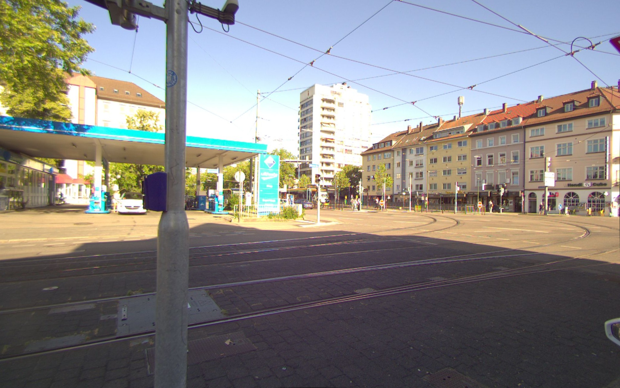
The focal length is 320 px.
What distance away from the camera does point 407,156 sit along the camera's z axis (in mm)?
77401

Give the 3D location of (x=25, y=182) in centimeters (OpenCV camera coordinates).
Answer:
(-2438, -114, 2702)

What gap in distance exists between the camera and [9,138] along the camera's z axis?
20.9m

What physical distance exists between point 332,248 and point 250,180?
2635cm

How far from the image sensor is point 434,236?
1155cm

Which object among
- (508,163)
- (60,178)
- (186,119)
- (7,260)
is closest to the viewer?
(186,119)

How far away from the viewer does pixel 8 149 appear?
22.0 metres

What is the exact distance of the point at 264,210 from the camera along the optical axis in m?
19.5

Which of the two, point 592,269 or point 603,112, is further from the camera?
point 603,112

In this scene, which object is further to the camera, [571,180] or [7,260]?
[571,180]

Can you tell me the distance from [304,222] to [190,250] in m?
10.2

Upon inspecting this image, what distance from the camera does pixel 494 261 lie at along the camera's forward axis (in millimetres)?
7002

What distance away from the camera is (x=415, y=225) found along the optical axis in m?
15.9

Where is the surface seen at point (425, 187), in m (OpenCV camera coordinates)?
(25.80, -1.89, 72.48)

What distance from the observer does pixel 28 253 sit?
7.15m

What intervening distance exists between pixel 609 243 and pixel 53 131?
25.9 m

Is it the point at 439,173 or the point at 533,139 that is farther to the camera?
the point at 439,173

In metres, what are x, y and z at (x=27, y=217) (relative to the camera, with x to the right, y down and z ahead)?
(-13.88, 0.97, 15.51)

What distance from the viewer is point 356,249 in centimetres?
833

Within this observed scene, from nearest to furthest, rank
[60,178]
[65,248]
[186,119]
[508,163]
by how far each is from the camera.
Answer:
1. [186,119]
2. [65,248]
3. [60,178]
4. [508,163]

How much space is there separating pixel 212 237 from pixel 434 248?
7.04m

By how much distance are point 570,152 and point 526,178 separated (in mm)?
7108

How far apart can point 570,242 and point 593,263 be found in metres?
3.97
